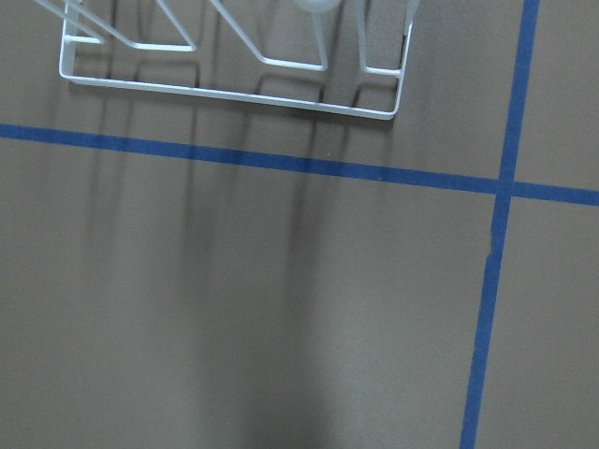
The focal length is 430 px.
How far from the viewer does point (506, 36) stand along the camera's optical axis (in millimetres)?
282

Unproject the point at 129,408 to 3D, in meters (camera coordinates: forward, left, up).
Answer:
(0.311, 0.123, -0.134)

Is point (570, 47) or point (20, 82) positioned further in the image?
point (20, 82)

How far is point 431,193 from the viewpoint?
289mm

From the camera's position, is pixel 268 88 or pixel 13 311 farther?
pixel 13 311

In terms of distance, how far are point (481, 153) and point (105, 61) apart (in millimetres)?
264

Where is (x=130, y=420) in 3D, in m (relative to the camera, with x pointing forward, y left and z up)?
(0.312, 0.123, -0.143)

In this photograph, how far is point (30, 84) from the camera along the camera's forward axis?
0.31m

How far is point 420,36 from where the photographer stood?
0.936 feet

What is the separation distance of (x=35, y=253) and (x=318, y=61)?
0.24 metres

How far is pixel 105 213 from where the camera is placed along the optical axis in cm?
30.7

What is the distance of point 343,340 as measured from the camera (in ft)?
0.98

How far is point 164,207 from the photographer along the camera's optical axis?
30.3 cm

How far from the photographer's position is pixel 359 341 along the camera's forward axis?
297 mm

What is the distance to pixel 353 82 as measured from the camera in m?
0.29

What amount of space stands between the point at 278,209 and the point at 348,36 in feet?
0.41

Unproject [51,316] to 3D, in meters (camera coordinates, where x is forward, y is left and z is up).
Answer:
(0.313, 0.181, -0.068)

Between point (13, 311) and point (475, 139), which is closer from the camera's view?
point (475, 139)

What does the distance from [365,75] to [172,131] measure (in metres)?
0.14

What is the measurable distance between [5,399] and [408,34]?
0.39 m

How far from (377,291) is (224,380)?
0.12 meters
